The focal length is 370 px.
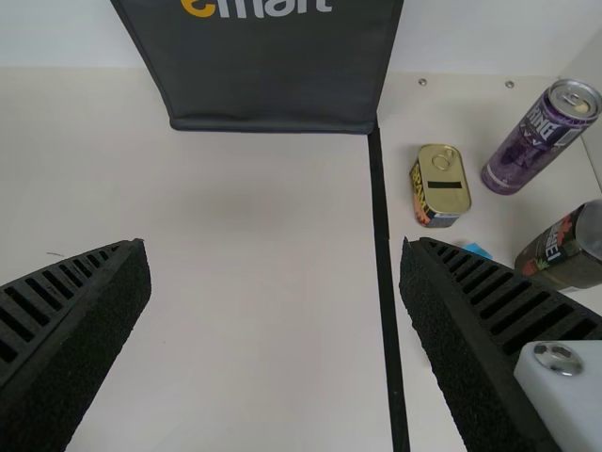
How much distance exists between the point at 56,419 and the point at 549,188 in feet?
1.978

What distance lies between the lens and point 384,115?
562 millimetres

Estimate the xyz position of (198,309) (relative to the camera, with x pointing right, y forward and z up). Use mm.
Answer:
(-122, 433, -98)

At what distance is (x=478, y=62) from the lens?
584mm

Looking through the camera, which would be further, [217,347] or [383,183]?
[383,183]

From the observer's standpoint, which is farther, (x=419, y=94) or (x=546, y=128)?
(x=419, y=94)

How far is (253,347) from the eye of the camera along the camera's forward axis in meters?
0.416

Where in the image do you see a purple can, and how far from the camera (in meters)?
(535, 142), 0.414 meters

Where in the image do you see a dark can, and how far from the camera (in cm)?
(564,249), 36.4 cm

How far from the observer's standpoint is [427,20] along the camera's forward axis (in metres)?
0.522

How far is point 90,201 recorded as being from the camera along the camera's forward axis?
490mm

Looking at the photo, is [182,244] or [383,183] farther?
[383,183]

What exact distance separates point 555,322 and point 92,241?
504mm

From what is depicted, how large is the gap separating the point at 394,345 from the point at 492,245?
0.616ft

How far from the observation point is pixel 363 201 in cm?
49.7

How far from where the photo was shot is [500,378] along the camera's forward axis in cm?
6.4

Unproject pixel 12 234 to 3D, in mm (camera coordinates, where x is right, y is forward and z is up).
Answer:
(-371, 468, -12)

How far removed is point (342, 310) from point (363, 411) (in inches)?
4.31

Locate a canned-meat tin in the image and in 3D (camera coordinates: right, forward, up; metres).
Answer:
(440,188), at (0.171, 0.454, 0.045)

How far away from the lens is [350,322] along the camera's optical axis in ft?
1.410
